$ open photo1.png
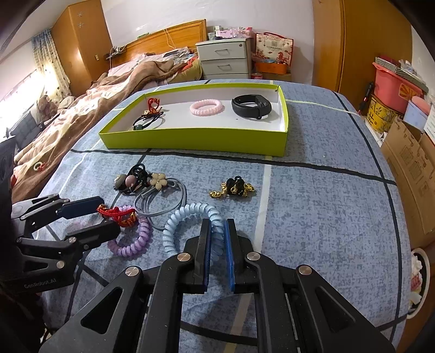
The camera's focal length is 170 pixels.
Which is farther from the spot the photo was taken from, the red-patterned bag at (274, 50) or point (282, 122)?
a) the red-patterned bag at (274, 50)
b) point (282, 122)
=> a
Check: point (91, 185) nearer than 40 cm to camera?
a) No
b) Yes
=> b
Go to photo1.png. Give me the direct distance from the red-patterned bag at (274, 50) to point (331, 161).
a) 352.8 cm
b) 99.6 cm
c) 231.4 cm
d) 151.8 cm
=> d
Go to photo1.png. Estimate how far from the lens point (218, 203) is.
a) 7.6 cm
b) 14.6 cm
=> b
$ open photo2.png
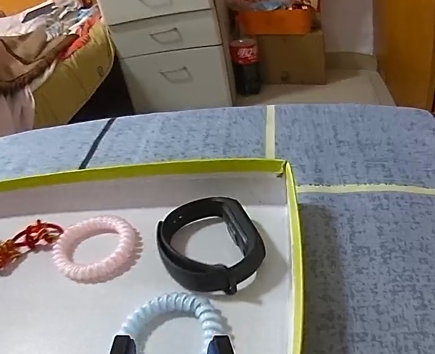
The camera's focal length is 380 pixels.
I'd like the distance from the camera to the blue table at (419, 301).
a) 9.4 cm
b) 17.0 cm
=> b
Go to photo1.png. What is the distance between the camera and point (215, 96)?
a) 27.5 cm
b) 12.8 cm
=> a
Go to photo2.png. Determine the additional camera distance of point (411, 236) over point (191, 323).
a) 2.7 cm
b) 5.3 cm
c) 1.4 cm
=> a
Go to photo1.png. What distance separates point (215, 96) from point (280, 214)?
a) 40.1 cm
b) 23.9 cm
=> b
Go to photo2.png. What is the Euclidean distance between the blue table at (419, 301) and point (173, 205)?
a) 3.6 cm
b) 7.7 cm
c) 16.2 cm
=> c
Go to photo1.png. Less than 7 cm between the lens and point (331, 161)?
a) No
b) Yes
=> a
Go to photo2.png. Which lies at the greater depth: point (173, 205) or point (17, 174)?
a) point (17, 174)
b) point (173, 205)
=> a
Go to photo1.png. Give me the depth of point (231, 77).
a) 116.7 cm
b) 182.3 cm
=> a
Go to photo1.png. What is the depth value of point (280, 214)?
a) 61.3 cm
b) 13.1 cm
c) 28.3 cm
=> b
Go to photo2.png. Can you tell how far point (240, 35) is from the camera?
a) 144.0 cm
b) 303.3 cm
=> a
